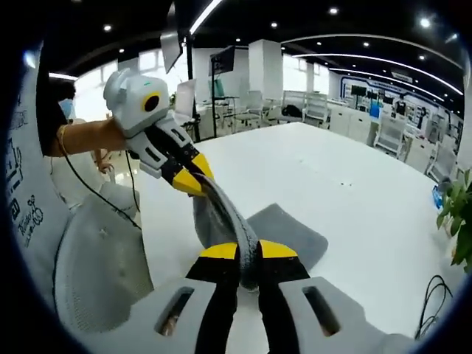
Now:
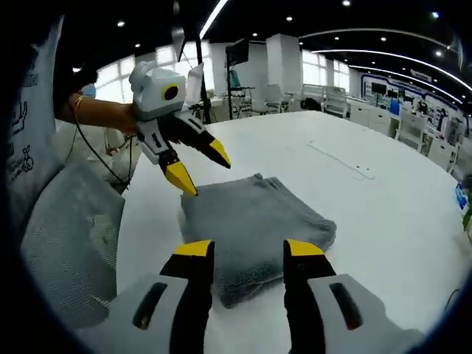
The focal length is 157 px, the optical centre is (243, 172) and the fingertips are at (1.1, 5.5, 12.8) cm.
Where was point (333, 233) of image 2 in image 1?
[325, 247]
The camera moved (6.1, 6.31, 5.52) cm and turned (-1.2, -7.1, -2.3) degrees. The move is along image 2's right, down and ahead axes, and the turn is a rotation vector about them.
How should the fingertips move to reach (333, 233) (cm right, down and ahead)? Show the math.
Same point in image 1: (325, 247)
Lens distortion: too large to triangulate
Estimated depth ≈ 17.3 cm
Right of the camera ≈ 12.0 cm
Down from the camera ≈ 8.2 cm
Offset = (right, down, depth) − fingertips = (12.0, 8.2, 17.3) − (1.1, 5.5, 12.8) = (10.9, 2.7, 4.5) cm
Would closing now pinch that exact spot? no
